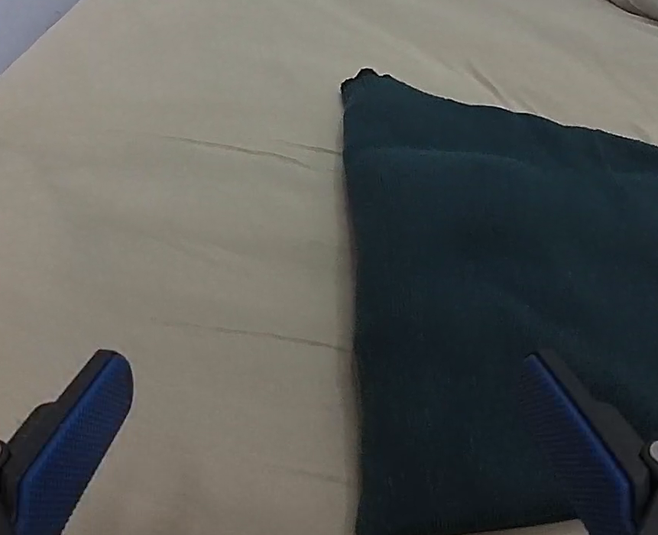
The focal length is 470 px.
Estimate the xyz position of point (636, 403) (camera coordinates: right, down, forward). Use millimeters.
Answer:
(145, 69, 182)

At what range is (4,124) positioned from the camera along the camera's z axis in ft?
1.05

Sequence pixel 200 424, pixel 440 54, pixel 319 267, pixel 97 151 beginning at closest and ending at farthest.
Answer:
pixel 200 424 → pixel 319 267 → pixel 97 151 → pixel 440 54

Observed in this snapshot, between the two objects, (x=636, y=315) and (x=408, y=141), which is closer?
(x=636, y=315)

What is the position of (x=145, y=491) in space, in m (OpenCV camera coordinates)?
(-0.074, 0.095, 0.168)

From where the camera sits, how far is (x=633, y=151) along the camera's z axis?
11.35 inches

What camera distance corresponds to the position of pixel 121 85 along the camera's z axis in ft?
1.14

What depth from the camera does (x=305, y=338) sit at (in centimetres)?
21.5

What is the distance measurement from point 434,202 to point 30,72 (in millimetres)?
413

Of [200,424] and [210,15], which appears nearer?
[200,424]

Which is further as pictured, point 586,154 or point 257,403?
point 586,154

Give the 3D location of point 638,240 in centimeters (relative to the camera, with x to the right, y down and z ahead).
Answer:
(18.8, -1.1, 24.1)

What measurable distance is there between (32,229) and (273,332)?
0.17 metres

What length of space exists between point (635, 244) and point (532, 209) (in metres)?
0.07

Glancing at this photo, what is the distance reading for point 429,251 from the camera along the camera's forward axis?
237 mm

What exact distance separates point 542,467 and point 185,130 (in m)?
0.29

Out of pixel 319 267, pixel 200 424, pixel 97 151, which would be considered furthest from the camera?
pixel 97 151

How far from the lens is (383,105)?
1.036 ft

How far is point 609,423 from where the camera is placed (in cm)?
7.8

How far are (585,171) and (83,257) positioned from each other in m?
0.32

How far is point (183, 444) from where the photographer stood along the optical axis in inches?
7.18

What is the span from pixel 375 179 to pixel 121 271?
0.15 meters

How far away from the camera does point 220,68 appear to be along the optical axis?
1.179ft
